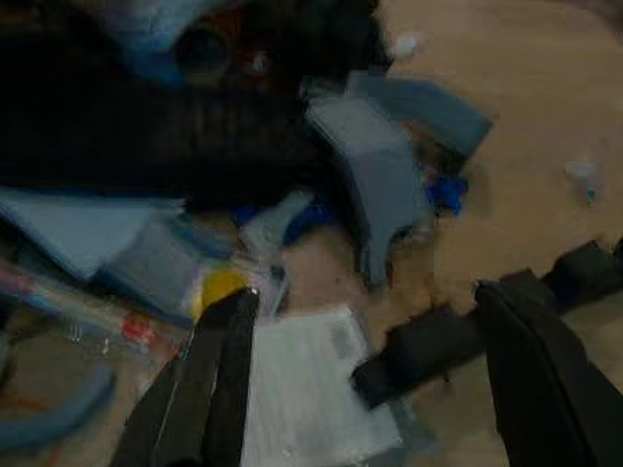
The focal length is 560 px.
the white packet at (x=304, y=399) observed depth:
8.7 in
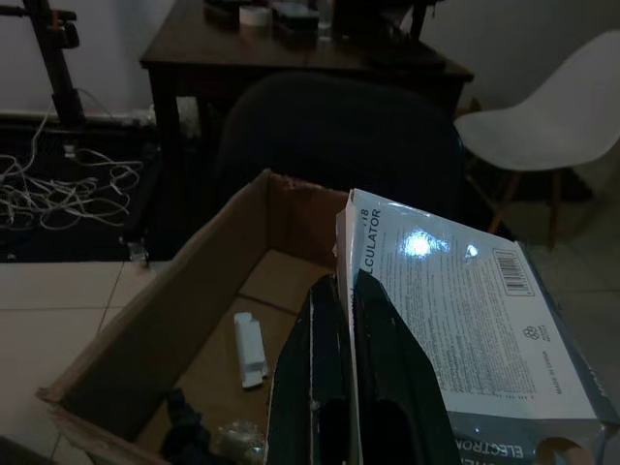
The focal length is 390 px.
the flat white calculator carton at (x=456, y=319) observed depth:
4.9 in
